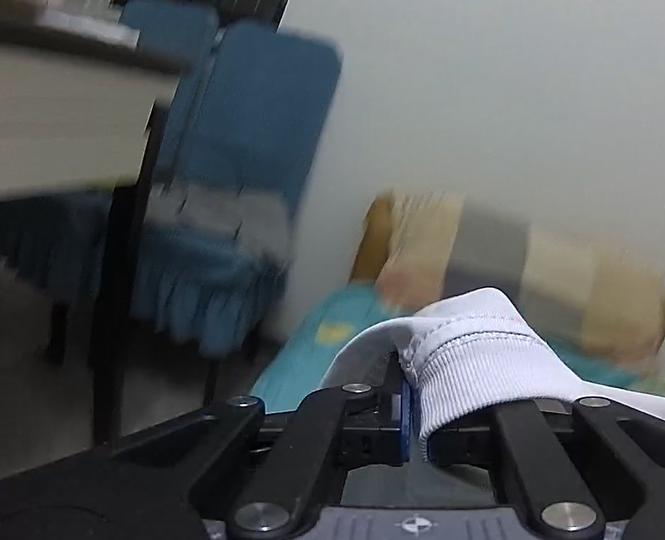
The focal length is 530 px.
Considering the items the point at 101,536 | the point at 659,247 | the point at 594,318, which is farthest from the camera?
the point at 659,247

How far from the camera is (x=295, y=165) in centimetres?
142.3

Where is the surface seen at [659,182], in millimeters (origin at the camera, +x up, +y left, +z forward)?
(238, -900, 1234)

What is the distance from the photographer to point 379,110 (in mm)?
1381

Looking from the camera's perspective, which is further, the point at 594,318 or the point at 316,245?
the point at 316,245

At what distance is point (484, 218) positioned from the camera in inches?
48.00

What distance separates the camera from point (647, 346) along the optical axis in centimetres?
108.6

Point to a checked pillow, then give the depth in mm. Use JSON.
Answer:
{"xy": [552, 268], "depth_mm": 1139}

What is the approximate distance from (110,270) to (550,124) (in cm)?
112.5

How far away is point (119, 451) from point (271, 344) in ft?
5.052

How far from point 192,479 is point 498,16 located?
145.5 cm

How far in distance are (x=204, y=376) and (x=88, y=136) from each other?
0.884 meters

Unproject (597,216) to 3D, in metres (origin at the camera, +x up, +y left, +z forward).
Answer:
(0.143, -0.716, 1.292)

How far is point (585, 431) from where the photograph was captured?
0.083 m

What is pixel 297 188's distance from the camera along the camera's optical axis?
1435 mm

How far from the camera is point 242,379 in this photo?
1430 millimetres

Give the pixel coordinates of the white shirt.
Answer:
[482,346]

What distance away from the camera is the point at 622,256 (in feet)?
3.930

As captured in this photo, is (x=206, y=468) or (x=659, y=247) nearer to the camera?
(x=206, y=468)
